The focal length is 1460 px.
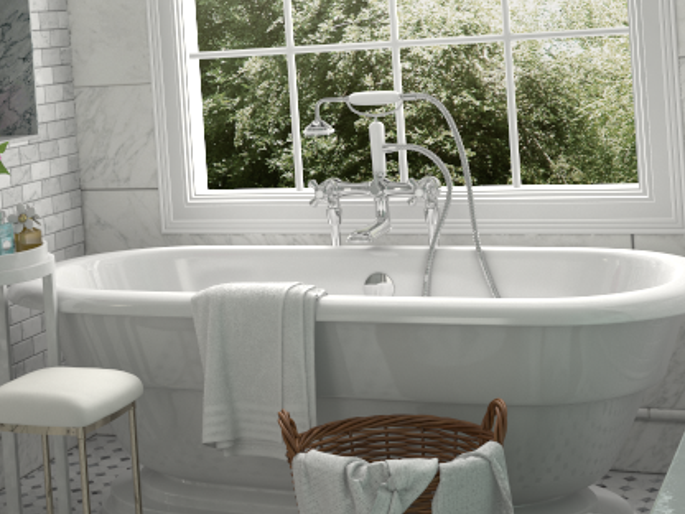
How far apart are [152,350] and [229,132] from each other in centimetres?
659

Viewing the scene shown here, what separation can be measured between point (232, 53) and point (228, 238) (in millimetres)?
660

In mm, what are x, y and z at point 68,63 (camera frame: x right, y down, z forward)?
(-1013, -709, 5319)

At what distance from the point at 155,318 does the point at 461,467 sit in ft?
3.74

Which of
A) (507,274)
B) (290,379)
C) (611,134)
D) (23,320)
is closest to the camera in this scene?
(290,379)

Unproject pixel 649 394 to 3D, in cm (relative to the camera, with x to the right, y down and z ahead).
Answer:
(96, 42, 486)

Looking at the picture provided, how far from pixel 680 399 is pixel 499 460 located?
1.47m

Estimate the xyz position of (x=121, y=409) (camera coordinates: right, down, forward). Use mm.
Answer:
(-591, 405, 3939)

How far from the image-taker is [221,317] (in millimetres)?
4030

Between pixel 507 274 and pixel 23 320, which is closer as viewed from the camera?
pixel 507 274

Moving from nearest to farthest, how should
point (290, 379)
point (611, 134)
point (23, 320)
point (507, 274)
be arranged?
1. point (290, 379)
2. point (507, 274)
3. point (23, 320)
4. point (611, 134)

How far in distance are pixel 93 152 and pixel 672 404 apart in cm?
218

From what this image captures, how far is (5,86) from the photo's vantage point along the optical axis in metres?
5.13

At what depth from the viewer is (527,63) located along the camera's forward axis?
32.6ft

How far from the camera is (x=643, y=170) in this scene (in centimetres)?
473

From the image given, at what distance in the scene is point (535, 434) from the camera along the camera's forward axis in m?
4.02

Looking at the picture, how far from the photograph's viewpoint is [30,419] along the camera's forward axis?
3767 mm

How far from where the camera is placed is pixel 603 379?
3.95 meters

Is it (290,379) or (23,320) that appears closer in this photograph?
(290,379)

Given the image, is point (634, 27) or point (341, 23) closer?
point (634, 27)

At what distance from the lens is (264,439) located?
405 cm

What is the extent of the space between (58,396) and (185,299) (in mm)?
513

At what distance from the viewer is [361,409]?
13.5 feet
